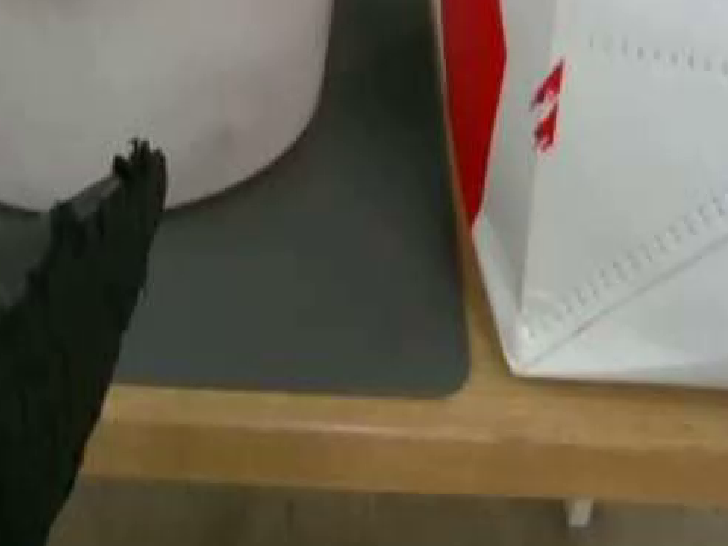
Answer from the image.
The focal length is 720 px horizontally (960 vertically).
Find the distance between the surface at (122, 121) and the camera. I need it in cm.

Around 27.5 centimeters.

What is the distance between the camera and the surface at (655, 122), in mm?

I'd estimate 217 millimeters.

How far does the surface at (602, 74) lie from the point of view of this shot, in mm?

About 214 millimeters from the camera.

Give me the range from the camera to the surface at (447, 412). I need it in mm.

258 millimeters.

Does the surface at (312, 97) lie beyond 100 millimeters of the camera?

yes

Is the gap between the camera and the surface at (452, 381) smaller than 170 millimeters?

no

